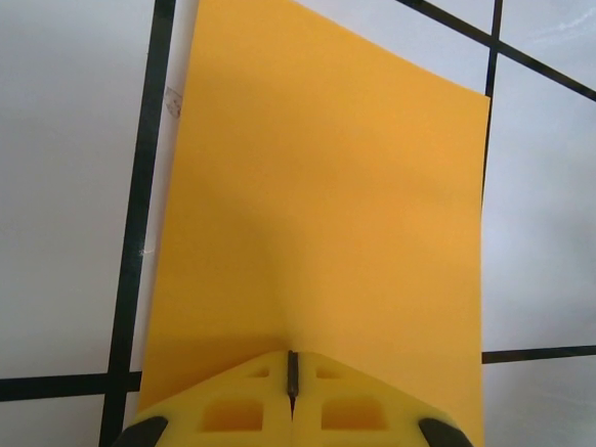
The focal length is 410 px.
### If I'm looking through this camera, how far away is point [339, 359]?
10.2 centimetres

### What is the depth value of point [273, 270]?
9.2 centimetres

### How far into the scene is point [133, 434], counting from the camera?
6.0 centimetres

